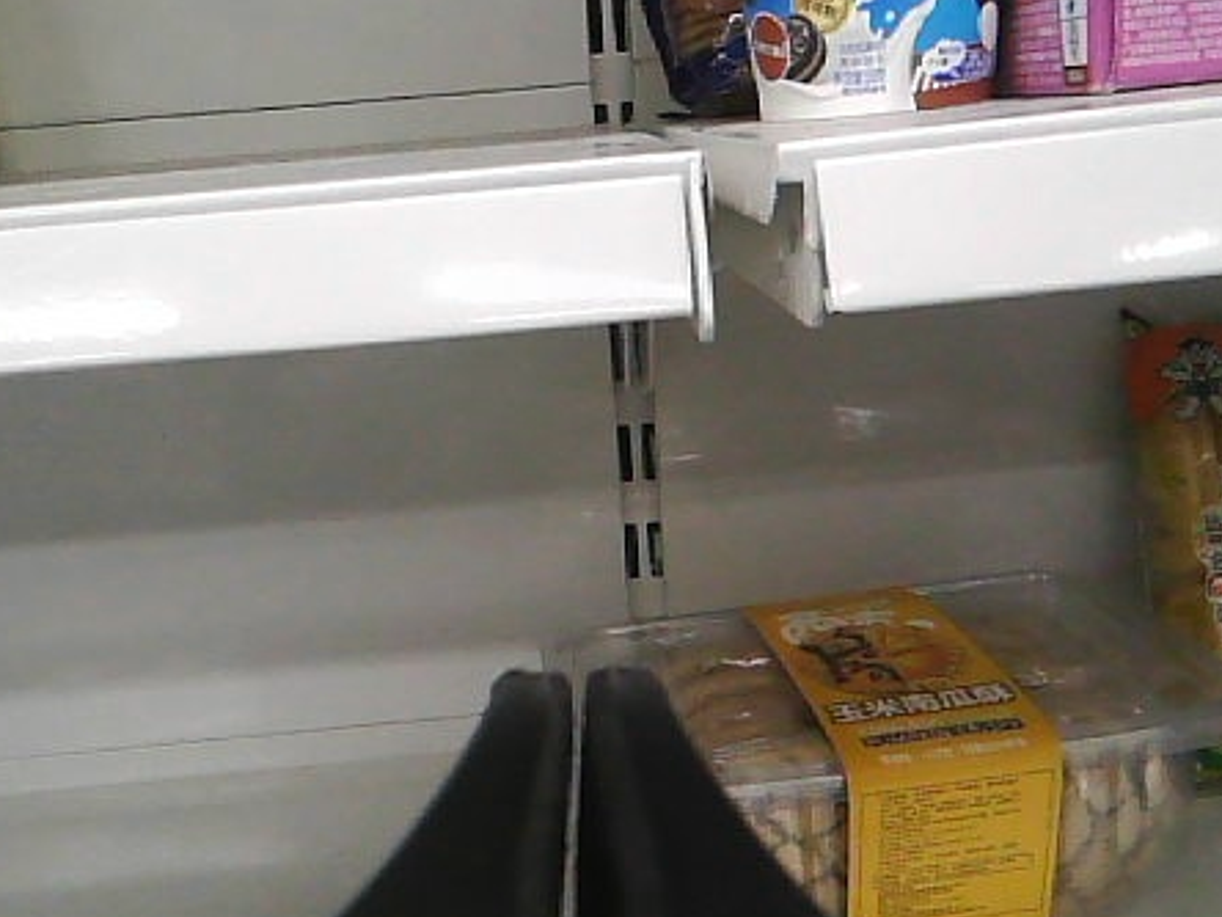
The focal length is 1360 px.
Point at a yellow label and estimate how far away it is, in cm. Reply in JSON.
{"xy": [950, 755], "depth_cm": 45.7}
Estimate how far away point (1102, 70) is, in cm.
33.9
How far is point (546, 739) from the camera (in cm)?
10.1
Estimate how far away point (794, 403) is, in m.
0.651
